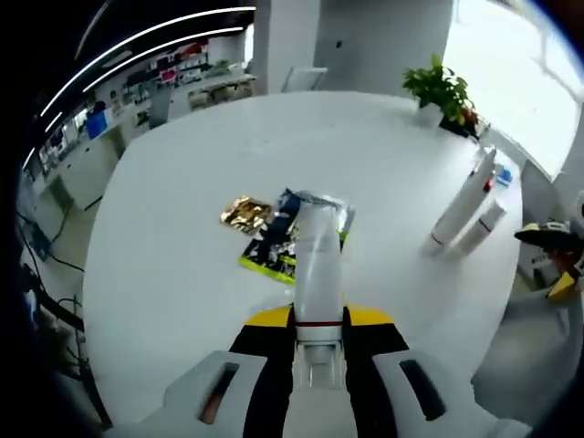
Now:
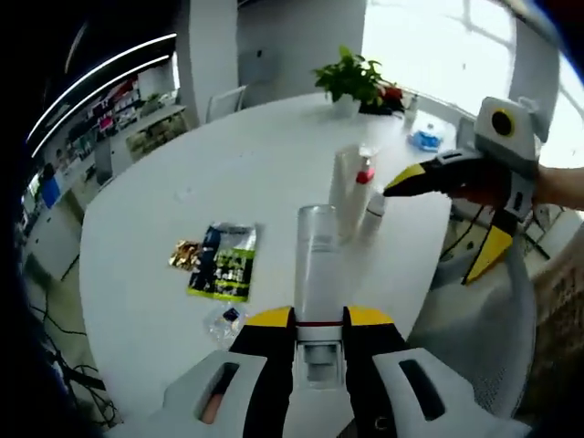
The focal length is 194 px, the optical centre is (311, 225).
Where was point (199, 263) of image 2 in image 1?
[265, 228]
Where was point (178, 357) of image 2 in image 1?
[201, 343]
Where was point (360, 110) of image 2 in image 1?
[441, 124]
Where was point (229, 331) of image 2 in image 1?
hidden
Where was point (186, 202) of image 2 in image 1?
[257, 157]
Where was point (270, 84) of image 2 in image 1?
[345, 77]
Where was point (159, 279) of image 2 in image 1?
[201, 235]
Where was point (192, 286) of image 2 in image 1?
[249, 255]
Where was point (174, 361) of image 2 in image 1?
[194, 348]
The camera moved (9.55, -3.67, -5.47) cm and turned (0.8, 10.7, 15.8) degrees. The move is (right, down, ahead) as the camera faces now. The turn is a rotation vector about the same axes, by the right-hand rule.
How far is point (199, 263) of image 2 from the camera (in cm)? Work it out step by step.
Same point in image 1: (265, 228)
Lens distortion: too large to triangulate
Estimated depth: about 30.6 cm
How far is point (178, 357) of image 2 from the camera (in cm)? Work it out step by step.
Same point in image 1: (201, 343)
Lens distortion: too large to triangulate
Estimated depth: about 19.0 cm
